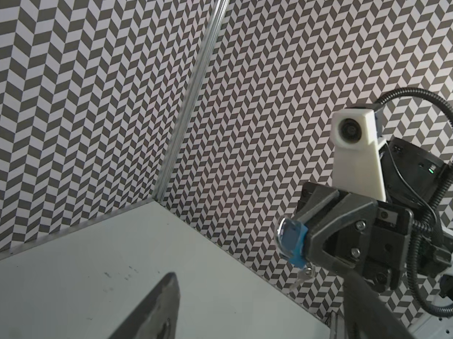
- How far forward is the padlock @ column 293, row 240, measured from the fingertips along where the gripper points? Roughly is fine. Say it as you would aloud.
- five centimetres
- Can you confirm the jaws are lined up with the padlock @ column 293, row 240 to within 2 centimetres? True or false?
- false
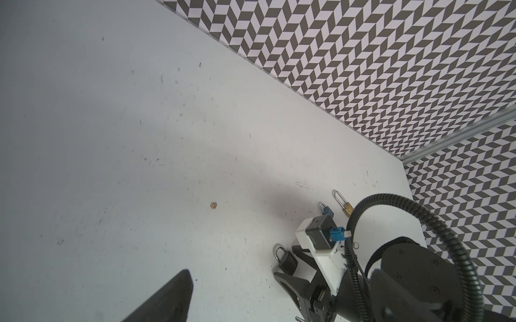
- How far forward is the black padlock @ column 286, row 260, measured from the fingertips along where the gripper points? Roughly is fine. Say it as you would aloud.
- sixteen centimetres
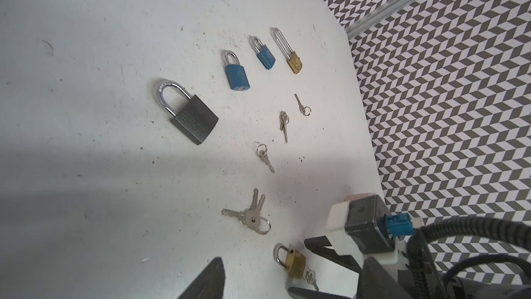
- How far forward is the dark grey padlock @ column 194, row 121, measured from the fingertips along where the gripper points? Roughly is fine. Say it as you would aloud.
- ten centimetres
